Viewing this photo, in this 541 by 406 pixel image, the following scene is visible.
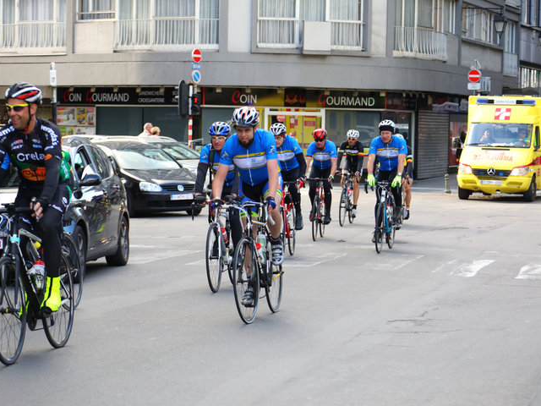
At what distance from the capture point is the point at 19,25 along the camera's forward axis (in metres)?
38.2

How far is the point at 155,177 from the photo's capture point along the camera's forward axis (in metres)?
21.6

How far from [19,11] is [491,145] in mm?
19586

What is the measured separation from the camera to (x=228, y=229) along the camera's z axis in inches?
431

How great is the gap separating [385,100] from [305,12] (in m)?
4.32

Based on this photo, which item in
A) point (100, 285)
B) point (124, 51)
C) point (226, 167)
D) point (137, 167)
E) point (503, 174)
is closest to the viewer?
point (226, 167)

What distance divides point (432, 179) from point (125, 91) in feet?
40.4

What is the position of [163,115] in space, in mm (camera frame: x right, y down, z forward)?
(-3923, -3210, 37021)

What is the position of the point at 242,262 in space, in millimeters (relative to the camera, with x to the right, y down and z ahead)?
(-243, 512, 8677)

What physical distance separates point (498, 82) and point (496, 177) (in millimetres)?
20220

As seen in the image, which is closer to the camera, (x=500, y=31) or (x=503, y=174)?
(x=503, y=174)

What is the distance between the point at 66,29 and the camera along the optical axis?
37.0 metres

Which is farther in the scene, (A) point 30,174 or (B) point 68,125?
(B) point 68,125

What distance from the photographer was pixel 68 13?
36888mm

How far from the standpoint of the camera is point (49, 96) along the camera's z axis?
3810cm

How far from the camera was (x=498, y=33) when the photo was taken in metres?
43.6

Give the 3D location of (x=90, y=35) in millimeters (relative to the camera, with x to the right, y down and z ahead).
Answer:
(-6501, -6073, 36491)

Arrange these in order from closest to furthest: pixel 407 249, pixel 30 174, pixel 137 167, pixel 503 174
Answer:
pixel 30 174 < pixel 407 249 < pixel 137 167 < pixel 503 174

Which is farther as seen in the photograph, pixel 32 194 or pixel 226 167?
pixel 226 167

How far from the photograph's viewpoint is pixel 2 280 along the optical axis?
689cm

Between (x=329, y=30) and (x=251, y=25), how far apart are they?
2.70 m

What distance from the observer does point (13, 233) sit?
713 cm

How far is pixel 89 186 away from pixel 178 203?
968 centimetres
